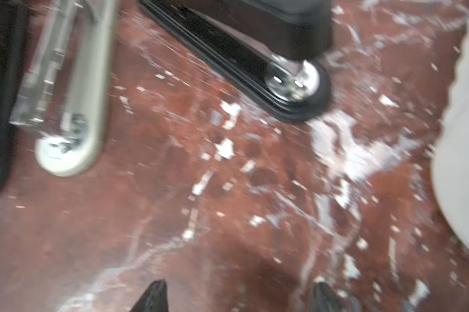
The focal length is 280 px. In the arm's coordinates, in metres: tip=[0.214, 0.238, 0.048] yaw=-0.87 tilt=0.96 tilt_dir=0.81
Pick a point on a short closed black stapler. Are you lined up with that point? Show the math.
Short closed black stapler: pixel (235, 3)
Spot straight below the gripper: (244, 293)
Offset right in the image ≈ 0.005 m (measured in the arm's xy plane; from this camera angle, the point appears left of the landing spot)
Offset up in the image ≈ 0.112 m
Image right, in the arm's axes = (cos(yaw), sin(yaw)) = (cos(-0.87), sin(-0.87)) = (0.645, -0.764)
Image up, in the arm's axes = (-sin(yaw), cos(yaw)) = (0.764, 0.645)
Move = offset right × image right + offset up × image up = 0.005 × (0.645, -0.764) + 0.112 × (0.764, 0.645) = (0.089, 0.068) m
Target = tip + move = (0.214, 0.238) + (0.089, 0.068) = (0.303, 0.306) m
Length of the move = √(0.089² + 0.068²) = 0.112 m
Lined up (within 0.02 m)? 0.112 ≥ 0.02, so no
